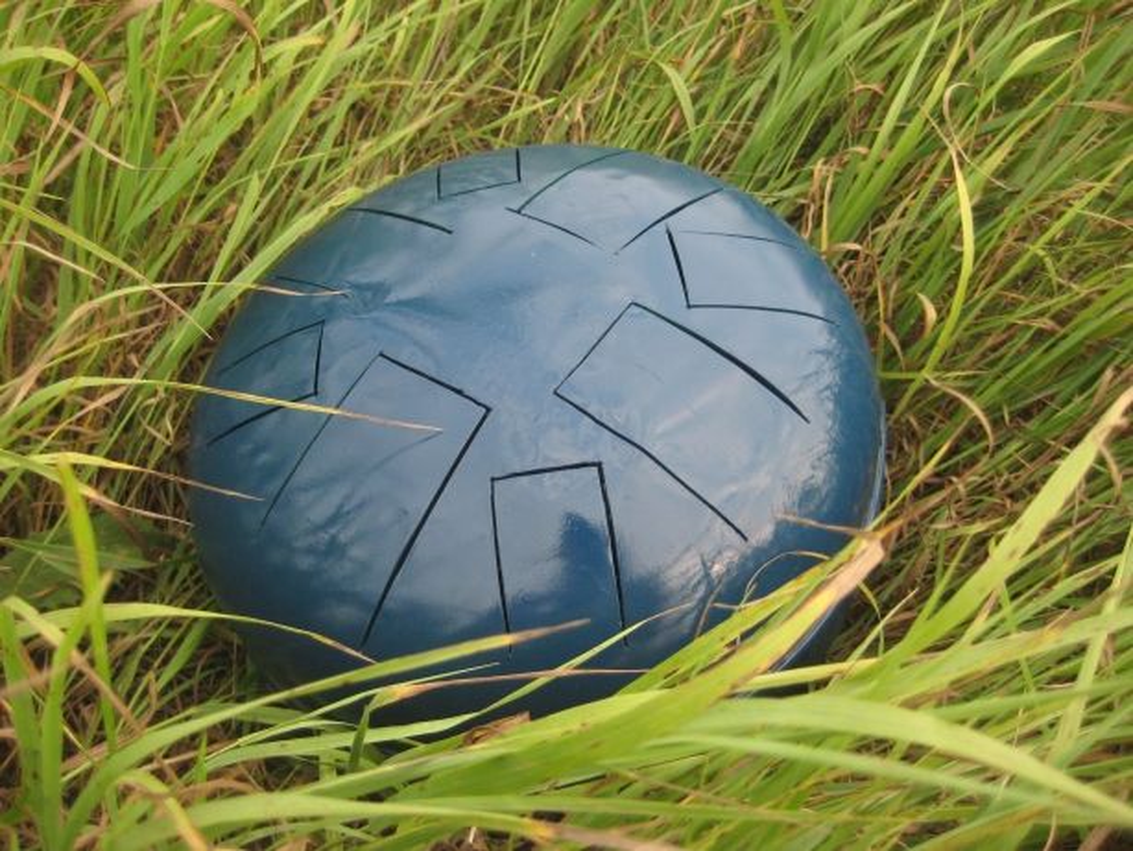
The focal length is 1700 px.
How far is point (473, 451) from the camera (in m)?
0.72
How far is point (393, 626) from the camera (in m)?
0.74
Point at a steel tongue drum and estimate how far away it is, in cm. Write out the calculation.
Position in the image: (534, 423)
Edges: (190, 506), (866, 346)
Size in the image = √((866 - 190)² + (506 - 346)²) = 695 px
Real size ≈ 30.5 cm
Depth = focal length · real size / size in the image = 1700 · 30.5 / 695 = 74.6 cm
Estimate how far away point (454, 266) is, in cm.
76.6
